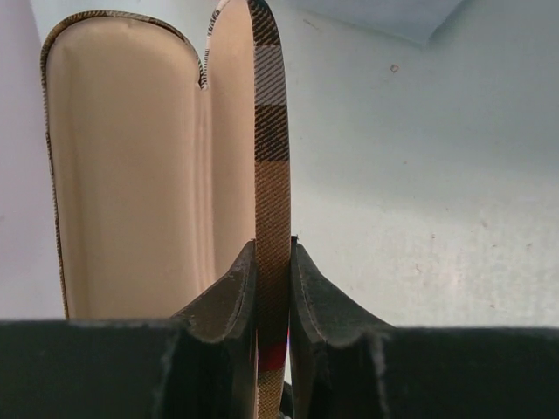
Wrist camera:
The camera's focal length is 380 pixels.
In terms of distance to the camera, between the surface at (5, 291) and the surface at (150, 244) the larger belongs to the surface at (5, 291).
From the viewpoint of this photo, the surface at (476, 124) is 16.5 cm away.
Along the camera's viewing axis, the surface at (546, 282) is 16.2 cm out.
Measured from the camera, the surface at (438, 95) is 17.4 cm away.
